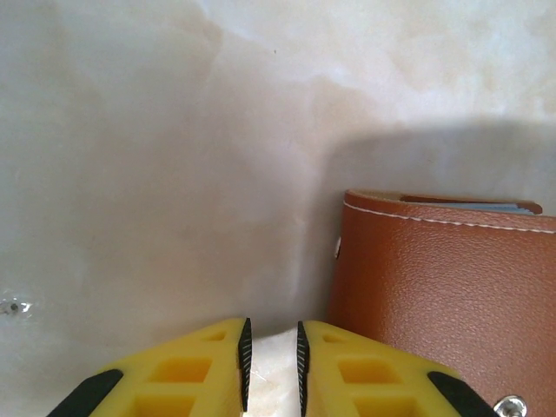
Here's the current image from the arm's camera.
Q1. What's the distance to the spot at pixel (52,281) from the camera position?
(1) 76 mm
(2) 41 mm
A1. 1

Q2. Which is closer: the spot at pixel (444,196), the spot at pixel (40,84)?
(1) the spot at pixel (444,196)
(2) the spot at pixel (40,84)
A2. 2

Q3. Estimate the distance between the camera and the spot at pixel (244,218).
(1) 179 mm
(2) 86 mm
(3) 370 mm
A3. 2

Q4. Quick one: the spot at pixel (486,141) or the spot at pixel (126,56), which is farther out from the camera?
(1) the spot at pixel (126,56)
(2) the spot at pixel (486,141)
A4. 2

